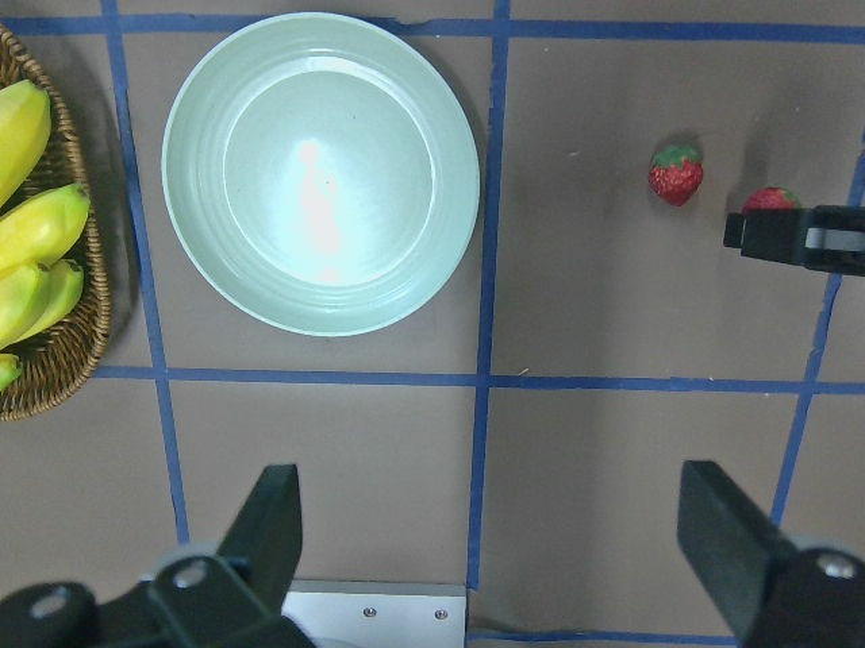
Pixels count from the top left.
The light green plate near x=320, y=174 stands 0.025 m high.
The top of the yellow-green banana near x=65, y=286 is 0.058 m above the work surface.
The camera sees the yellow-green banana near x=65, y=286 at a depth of 0.395 m.
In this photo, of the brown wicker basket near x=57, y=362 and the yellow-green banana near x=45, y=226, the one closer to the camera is the yellow-green banana.
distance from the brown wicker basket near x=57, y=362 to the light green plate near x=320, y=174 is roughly 0.229 m
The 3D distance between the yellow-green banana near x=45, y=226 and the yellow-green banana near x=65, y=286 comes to 0.045 m.
